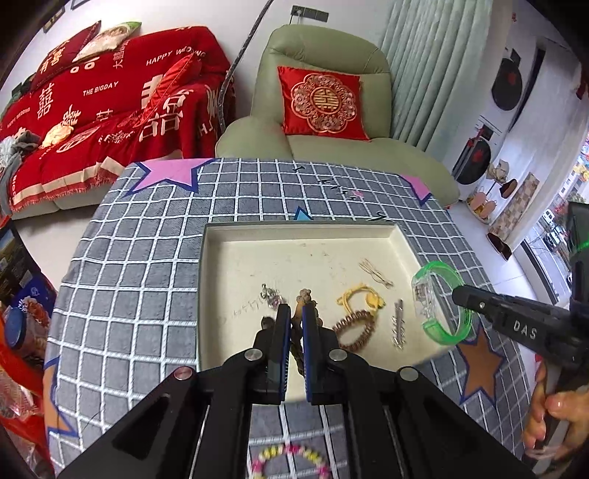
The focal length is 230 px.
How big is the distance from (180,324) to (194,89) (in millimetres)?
840

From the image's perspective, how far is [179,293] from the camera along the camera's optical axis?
23.9 centimetres

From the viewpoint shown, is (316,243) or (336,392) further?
(316,243)

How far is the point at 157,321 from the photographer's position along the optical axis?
0.210 meters

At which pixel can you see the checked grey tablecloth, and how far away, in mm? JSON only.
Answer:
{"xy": [129, 294], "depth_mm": 219}

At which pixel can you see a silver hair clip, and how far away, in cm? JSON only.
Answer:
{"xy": [398, 328], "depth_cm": 25.6}

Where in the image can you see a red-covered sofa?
(92, 107)

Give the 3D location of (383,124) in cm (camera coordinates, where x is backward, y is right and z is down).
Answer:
(-106.8, 48.8, -71.9)

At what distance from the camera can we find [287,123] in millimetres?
872

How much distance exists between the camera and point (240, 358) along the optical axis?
7.4 cm

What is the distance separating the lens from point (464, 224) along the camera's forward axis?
1.607 m

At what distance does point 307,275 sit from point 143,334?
0.211m

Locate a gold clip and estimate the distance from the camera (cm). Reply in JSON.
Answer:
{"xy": [375, 272], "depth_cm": 30.9}

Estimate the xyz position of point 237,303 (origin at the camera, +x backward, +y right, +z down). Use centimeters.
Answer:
(-24.3, -6.6, 5.7)

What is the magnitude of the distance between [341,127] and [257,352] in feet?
3.375

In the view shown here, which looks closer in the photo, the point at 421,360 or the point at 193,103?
the point at 421,360

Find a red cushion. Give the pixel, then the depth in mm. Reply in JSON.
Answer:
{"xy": [324, 103], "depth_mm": 844}

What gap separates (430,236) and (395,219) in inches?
3.36

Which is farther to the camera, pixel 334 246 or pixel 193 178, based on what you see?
pixel 193 178

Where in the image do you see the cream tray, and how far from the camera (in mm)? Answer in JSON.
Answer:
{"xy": [228, 265], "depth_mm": 273}

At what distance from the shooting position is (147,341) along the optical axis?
193 mm

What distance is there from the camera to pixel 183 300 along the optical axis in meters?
0.234

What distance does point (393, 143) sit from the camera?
38.57 inches
